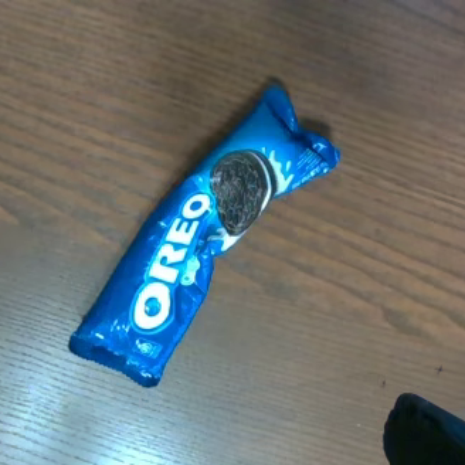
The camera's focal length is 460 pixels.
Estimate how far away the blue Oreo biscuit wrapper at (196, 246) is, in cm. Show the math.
Physical size ≈ 18.8 cm
Opposite edges: (101, 363), (298, 121)
Apparent size = √((298 - 101)² + (363 - 121)²) = 312 px
Depth = focal length · physical size / apparent size = 460 · 18.8 / 312 = 27.7 cm
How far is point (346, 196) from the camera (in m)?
0.295
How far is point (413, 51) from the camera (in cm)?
29.0
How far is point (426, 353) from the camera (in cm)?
30.2
